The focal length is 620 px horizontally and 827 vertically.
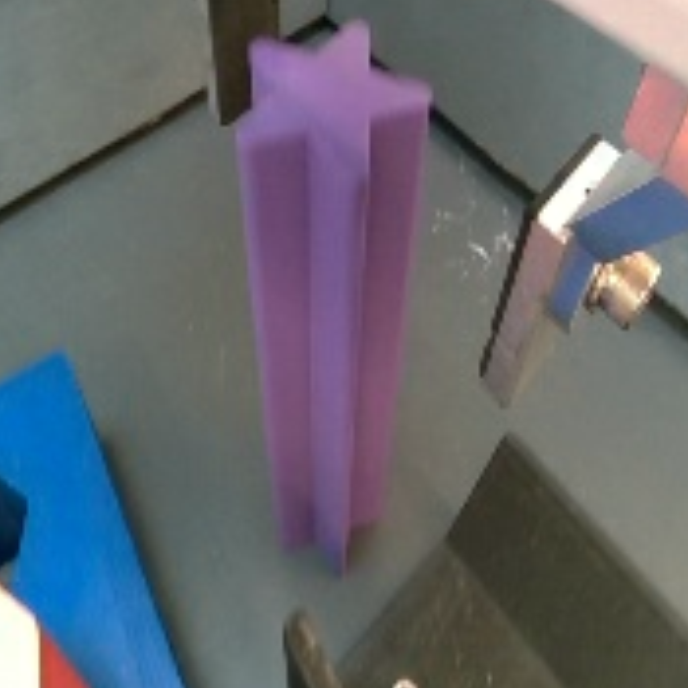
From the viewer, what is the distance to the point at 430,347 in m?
0.29

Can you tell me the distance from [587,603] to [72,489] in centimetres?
17.4

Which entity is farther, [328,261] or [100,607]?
[100,607]

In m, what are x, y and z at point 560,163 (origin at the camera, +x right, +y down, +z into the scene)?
(0.114, -0.072, 0.328)

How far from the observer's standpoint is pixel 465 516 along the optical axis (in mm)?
236

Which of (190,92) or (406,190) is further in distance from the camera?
(190,92)

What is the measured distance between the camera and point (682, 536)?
0.25 m

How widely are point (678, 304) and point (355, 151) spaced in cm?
23.0

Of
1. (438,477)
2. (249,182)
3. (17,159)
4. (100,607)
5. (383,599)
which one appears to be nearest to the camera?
(249,182)

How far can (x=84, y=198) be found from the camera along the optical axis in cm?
33.4

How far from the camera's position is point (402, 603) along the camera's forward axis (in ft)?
0.75

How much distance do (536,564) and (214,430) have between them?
13.7 cm

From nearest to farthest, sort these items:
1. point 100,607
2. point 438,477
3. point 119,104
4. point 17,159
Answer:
point 100,607 < point 438,477 < point 17,159 < point 119,104

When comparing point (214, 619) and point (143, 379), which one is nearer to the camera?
point (214, 619)

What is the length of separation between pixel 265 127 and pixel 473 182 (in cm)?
24.2

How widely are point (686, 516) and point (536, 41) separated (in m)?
0.20

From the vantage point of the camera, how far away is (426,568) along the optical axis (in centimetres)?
23.5

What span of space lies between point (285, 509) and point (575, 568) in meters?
0.10

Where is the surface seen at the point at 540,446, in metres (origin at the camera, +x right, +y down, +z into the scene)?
(0.085, 0.033, 0.270)

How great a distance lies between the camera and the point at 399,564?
0.794ft

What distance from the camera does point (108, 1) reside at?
0.34 metres

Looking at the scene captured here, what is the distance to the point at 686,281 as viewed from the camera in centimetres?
29.3

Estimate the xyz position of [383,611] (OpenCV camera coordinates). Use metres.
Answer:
(0.014, 0.074, 0.227)
